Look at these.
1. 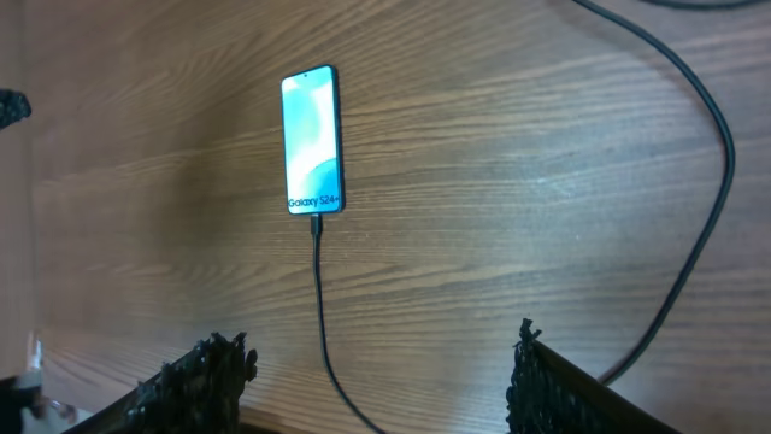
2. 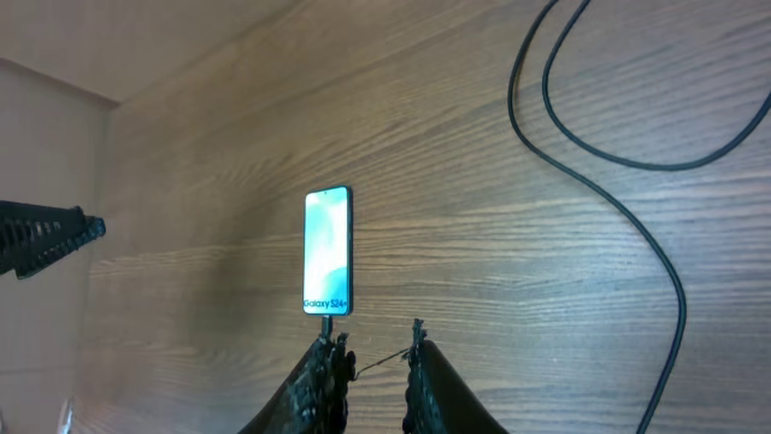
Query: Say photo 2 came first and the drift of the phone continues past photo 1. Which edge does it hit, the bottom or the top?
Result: the top
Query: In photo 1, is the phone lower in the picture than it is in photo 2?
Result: no
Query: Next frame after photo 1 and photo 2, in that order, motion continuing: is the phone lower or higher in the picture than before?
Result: lower
